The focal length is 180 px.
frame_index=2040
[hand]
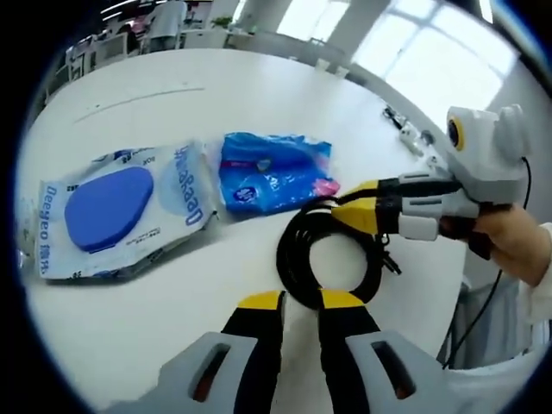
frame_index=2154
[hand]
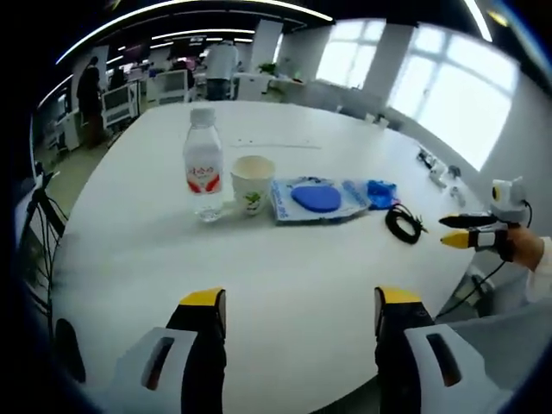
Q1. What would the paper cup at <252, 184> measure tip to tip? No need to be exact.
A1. That's around 9 centimeters.

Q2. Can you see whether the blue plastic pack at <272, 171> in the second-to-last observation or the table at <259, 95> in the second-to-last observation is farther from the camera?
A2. It's the table.

